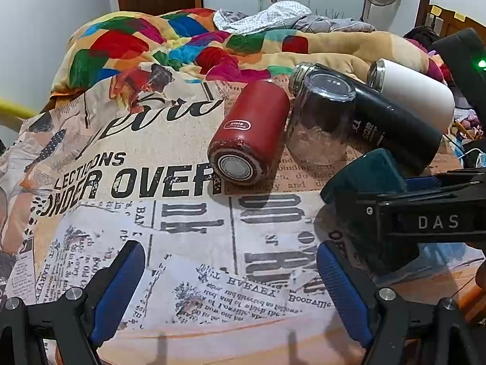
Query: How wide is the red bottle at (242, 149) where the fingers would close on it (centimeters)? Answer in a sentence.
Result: The red bottle at (242, 149) measures 5.4 centimeters across.
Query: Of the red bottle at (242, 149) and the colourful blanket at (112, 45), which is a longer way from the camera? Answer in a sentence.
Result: Between the red bottle at (242, 149) and the colourful blanket at (112, 45), the object deeper in the scene is the colourful blanket.
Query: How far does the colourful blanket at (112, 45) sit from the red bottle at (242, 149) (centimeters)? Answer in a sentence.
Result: The colourful blanket at (112, 45) lies at a distance from the red bottle at (242, 149) of about 60.4 centimeters.
